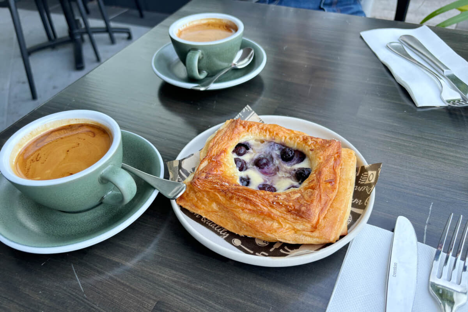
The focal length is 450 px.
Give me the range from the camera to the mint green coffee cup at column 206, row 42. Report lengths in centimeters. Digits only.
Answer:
54
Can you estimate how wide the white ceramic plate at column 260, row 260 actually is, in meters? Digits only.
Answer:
0.15
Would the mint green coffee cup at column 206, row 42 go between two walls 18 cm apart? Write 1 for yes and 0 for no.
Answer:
1
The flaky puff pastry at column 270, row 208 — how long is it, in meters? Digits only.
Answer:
0.14
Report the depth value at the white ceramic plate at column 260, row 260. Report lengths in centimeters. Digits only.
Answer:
34
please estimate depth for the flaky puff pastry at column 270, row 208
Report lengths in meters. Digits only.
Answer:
0.36
